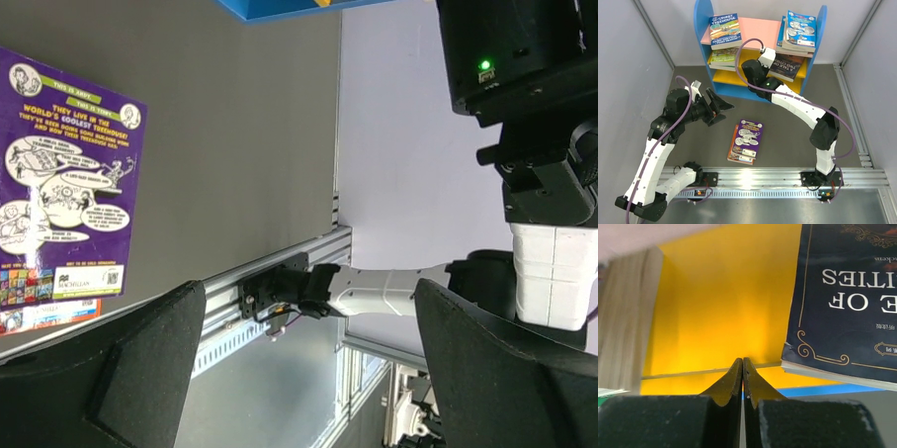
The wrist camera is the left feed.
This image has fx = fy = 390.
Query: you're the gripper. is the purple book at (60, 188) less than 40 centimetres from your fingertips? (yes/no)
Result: yes
